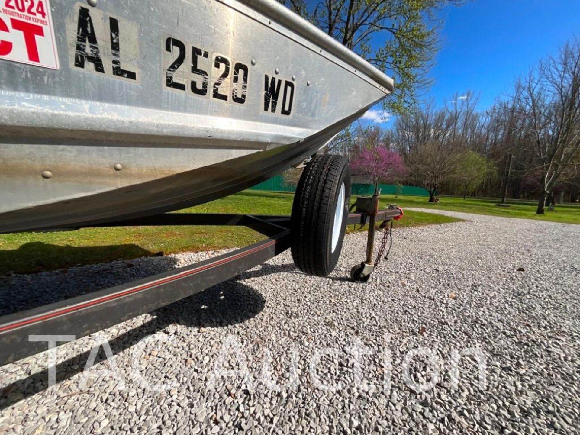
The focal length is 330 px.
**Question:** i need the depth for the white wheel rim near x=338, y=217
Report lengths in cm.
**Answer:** About 181.4 centimetres

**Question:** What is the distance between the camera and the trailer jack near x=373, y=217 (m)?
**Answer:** About 2.058 metres

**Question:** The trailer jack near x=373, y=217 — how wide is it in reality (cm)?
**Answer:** About 13.2 centimetres

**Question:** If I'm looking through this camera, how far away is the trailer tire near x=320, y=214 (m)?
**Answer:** About 1.459 metres

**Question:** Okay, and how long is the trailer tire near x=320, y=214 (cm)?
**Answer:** About 55.4 centimetres

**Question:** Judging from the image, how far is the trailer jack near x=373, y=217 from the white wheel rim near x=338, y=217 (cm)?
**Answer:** About 35.6 centimetres

